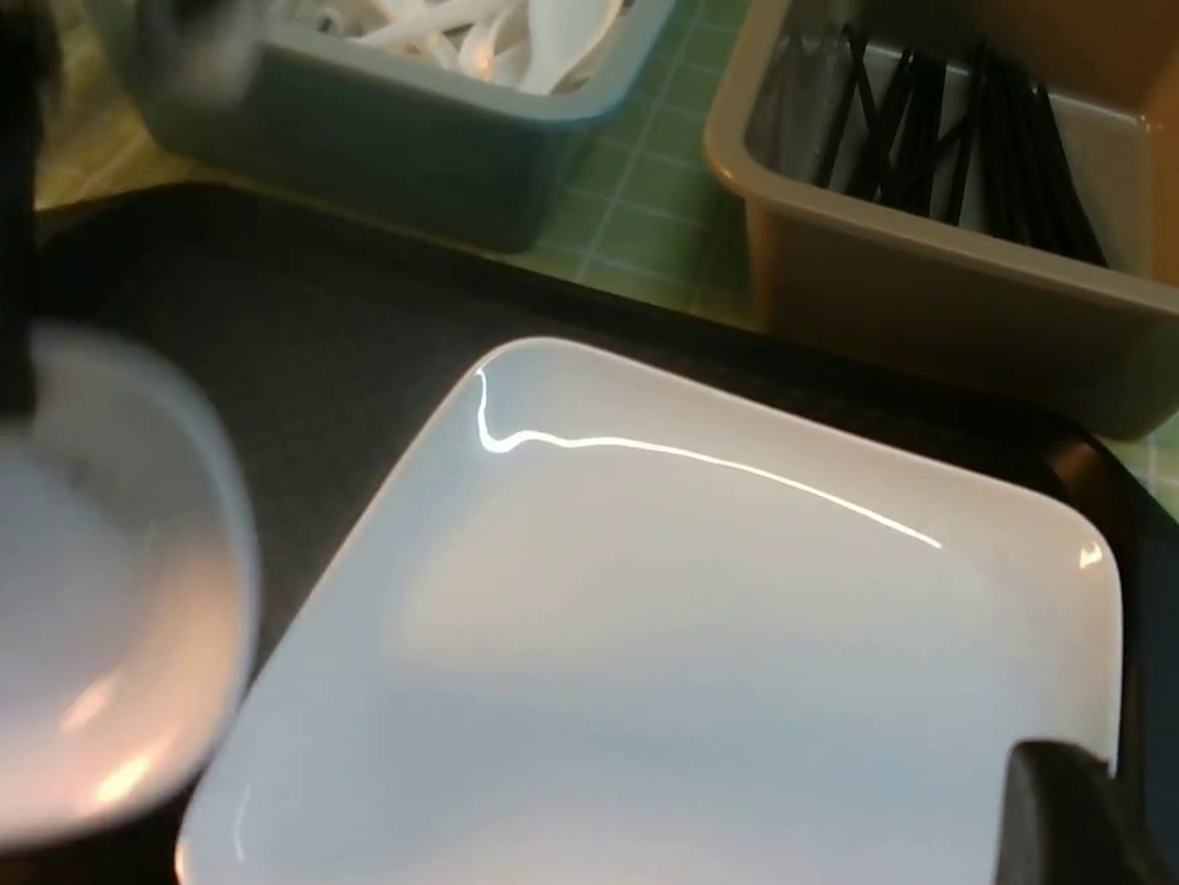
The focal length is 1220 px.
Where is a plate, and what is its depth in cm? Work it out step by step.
Location: (690, 637)
Edges: (273, 655), (1120, 655)
Size in pixels = 1120 − 273 = 847 px
Real size ≈ 26.1 cm
Distance = focal length × real size ÷ size in pixels = 1220 × 26.1 ÷ 847 = 37.6 cm
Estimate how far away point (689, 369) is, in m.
0.47
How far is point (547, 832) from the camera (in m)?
0.34
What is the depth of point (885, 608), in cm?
41.0
